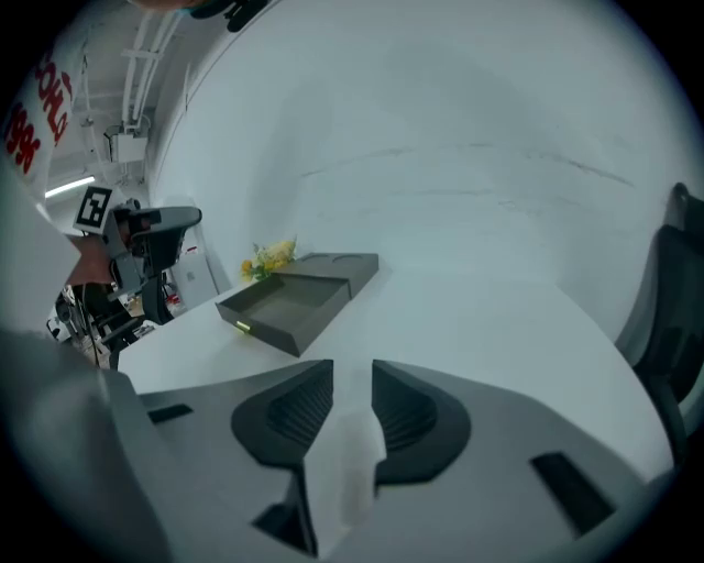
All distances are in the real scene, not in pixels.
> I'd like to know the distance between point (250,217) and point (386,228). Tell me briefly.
58.3cm or so.
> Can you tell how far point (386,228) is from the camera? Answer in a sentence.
It's 41.6cm away.
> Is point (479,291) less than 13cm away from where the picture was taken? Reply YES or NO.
NO
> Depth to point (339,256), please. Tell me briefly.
47.4cm, roughly.
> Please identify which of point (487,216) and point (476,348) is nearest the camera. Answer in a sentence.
I'd say point (476,348).
